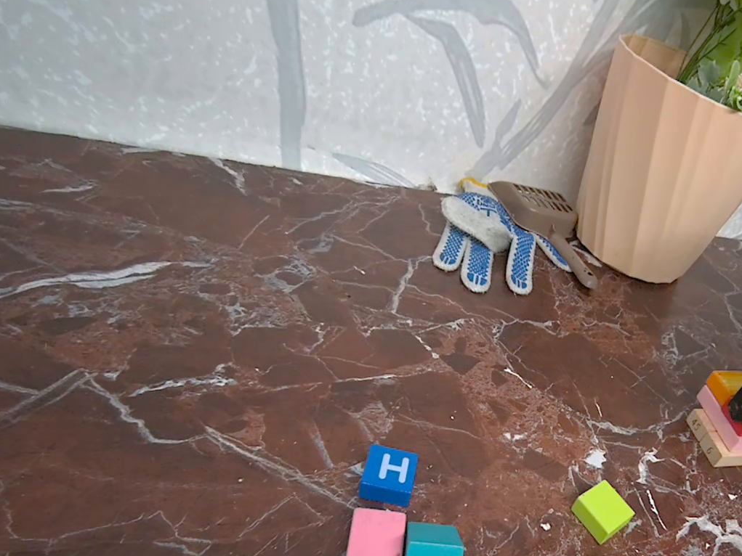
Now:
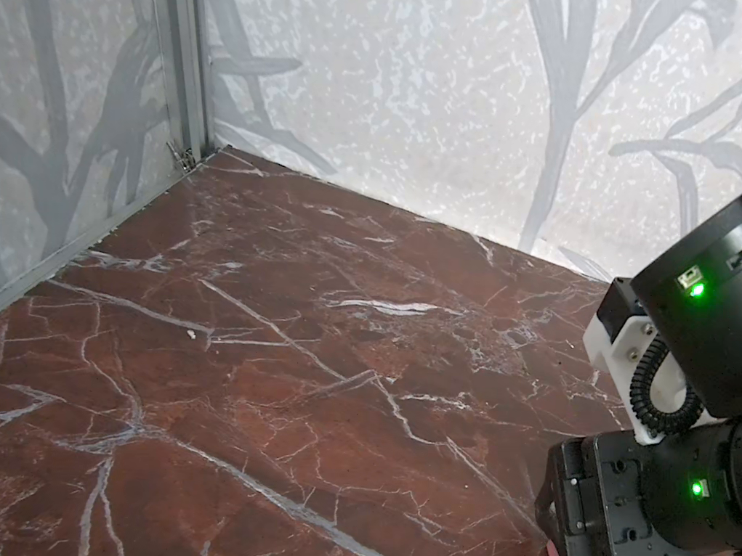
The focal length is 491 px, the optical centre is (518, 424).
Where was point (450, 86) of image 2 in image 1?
out of view
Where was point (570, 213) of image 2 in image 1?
[332, 109]
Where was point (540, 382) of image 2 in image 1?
[326, 326]
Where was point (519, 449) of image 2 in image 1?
[307, 414]
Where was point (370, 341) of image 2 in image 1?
[71, 331]
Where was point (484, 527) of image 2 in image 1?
[270, 522]
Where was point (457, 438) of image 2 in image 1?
[220, 424]
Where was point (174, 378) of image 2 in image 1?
out of view
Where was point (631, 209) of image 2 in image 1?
[402, 92]
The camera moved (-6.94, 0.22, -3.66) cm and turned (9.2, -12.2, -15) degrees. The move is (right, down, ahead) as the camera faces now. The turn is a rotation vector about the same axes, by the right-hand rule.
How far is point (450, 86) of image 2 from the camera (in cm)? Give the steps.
Match in image 1: out of view, so can't triangulate
Estimated depth ~ 53.5 cm
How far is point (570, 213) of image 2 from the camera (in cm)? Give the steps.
Match in image 1: (332, 109)
Lens distortion: small, but non-square pixels can throw off triangulation
Estimated depth ~ 61.8 cm
